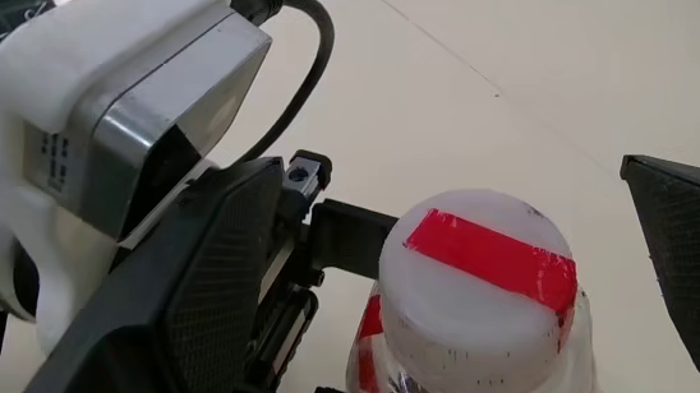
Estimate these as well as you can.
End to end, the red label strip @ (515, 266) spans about 0.030 m.
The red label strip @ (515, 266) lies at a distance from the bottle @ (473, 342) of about 0.016 m.
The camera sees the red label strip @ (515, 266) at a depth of 0.090 m.
